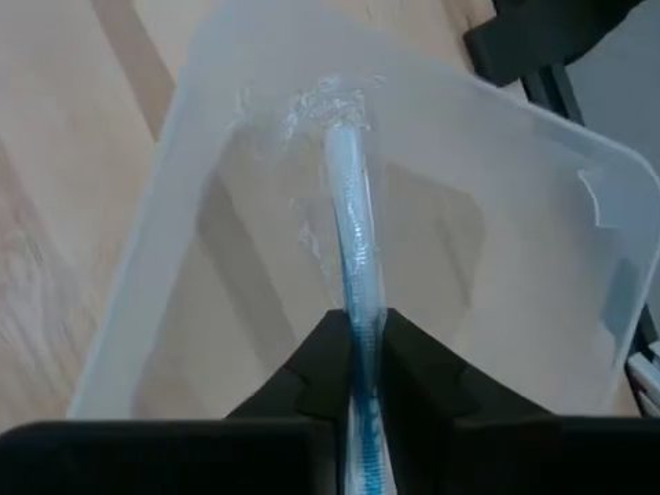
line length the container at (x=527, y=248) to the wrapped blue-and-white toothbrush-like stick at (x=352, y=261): 11.3 cm
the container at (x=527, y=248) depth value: 18.9 cm
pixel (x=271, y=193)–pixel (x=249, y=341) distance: 5.5 cm
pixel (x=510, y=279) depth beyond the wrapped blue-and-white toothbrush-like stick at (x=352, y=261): 8.0 cm
